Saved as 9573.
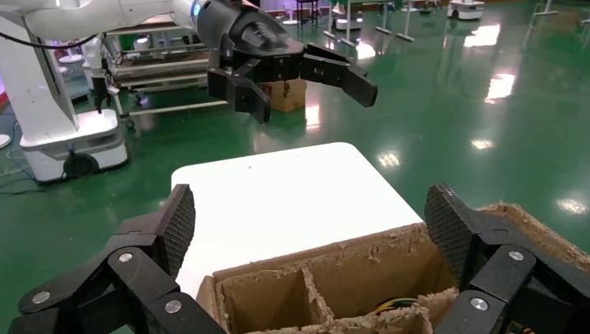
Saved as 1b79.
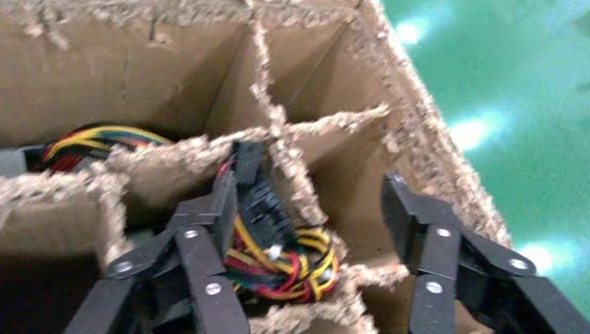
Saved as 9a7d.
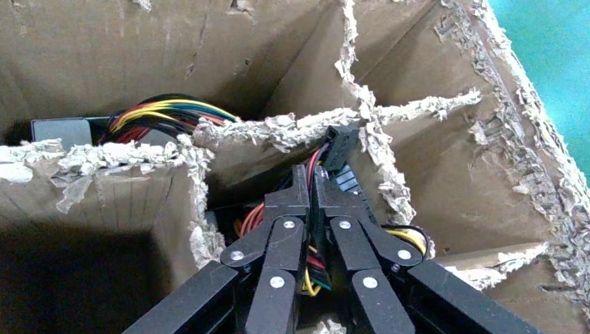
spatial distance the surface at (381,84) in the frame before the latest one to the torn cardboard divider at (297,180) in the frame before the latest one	99 mm
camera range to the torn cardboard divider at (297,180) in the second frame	194 mm
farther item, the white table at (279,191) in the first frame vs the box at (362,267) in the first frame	the white table
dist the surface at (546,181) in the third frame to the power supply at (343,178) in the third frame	112 mm
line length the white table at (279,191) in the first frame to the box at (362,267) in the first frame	514 mm
